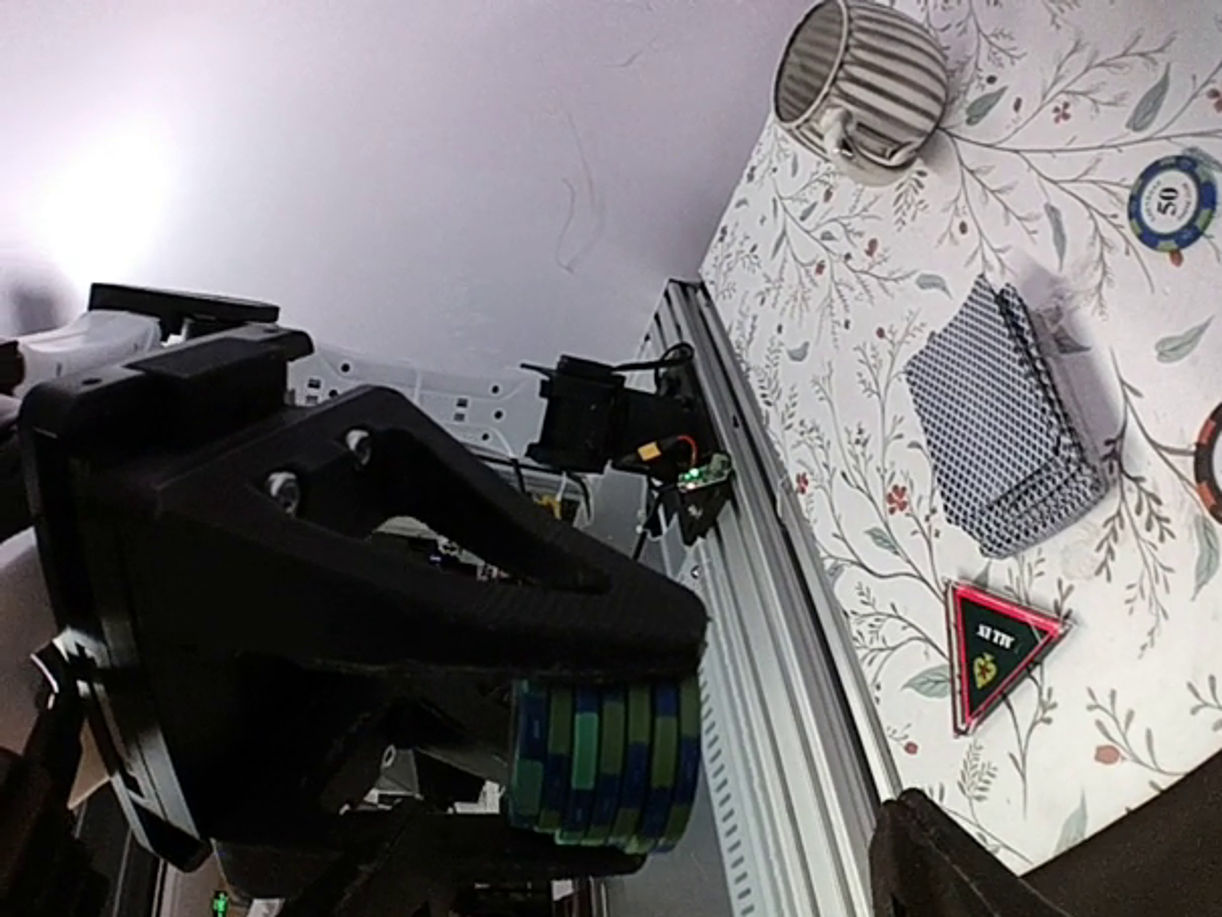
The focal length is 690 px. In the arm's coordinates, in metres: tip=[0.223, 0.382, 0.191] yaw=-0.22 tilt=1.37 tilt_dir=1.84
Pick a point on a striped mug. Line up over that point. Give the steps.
Striped mug: pixel (859, 95)
Going straight down, the gripper lands at: (658, 833)
Offset right in the image ≈ 0.015 m
Offset up in the image ≈ 0.318 m
Image right, in the arm's axes = (cos(yaw), sin(yaw)) = (cos(-0.22), sin(-0.22)) = (0.976, -0.218)
Image up, in the arm's axes = (-sin(yaw), cos(yaw)) = (0.218, 0.976)
Move = offset right * image right + offset up * image up = 0.015 * (0.976, -0.218) + 0.318 * (0.218, 0.976) = (0.084, 0.307) m
Goal = tip + move = (0.223, 0.382) + (0.084, 0.307) = (0.307, 0.689) m
Length of the move = sqrt(0.084^2 + 0.307^2) = 0.318 m
Lined up before the move (within 0.02 m)? 0.318 >= 0.02, so no
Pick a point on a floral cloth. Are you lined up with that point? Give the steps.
Floral cloth: pixel (833, 277)
Going straight down, the gripper lands at: (658, 833)
Offset right in the image ≈ -0.105 m, after correcting for the viewing angle (in raw pixels, the point is right of the landing spot)
Offset up in the image ≈ 0.334 m
Image right, in the arm's axes = (cos(yaw), sin(yaw)) = (cos(-0.22), sin(-0.22)) = (0.976, -0.218)
Image up, in the arm's axes = (-sin(yaw), cos(yaw)) = (0.218, 0.976)
Move = offset right * image right + offset up * image up = -0.105 * (0.976, -0.218) + 0.334 * (0.218, 0.976) = (-0.030, 0.349) m
Goal = tip + move = (0.223, 0.382) + (-0.030, 0.349) = (0.193, 0.731) m
Length of the move = sqrt((-0.030)^2 + 0.349^2) = 0.350 m
Lined up (within 0.02 m)? 0.350 >= 0.02, so no
